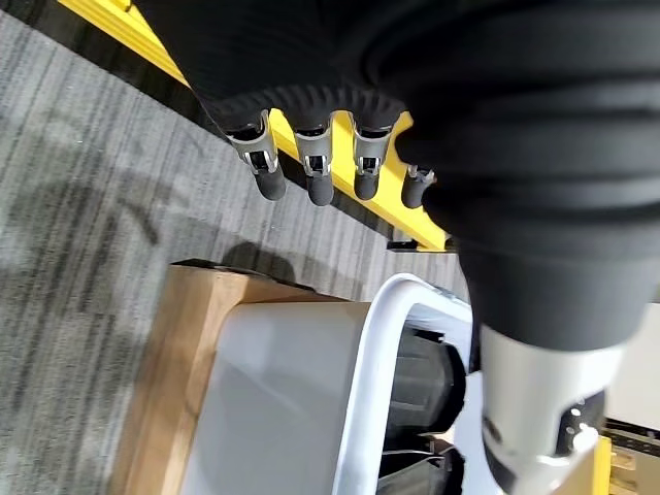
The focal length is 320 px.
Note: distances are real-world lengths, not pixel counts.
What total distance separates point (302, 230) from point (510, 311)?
0.76m

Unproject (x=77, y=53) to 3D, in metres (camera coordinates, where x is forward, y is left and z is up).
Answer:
(0.458, 0.370, 0.305)

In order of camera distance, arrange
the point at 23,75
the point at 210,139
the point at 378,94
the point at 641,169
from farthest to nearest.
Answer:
the point at 210,139 > the point at 23,75 > the point at 378,94 > the point at 641,169

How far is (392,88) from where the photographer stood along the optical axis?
0.06 metres

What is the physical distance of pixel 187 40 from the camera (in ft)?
0.22

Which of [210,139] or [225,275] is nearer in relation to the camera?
[225,275]

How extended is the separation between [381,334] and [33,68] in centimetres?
56.4

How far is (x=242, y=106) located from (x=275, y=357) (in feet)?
0.94

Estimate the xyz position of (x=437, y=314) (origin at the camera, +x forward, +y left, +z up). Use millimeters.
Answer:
(319, -99, -47)

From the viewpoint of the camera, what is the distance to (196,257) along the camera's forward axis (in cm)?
58.4

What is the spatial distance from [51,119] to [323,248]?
0.57 meters

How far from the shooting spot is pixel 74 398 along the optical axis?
1.464 feet

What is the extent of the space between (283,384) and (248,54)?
29.9cm

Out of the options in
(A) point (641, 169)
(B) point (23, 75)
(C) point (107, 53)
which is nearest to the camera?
(A) point (641, 169)

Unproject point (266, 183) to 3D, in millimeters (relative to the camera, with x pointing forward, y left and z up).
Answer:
(161, 35, 42)

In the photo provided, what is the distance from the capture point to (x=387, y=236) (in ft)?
3.73

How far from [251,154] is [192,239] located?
1.614 ft

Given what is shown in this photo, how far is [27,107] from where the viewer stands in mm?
417

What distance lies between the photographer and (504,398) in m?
0.07

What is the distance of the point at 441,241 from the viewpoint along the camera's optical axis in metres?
1.01

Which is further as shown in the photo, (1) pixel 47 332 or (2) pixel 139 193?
(2) pixel 139 193

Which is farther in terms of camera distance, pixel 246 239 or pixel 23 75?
pixel 246 239

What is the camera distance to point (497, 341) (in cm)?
6.8
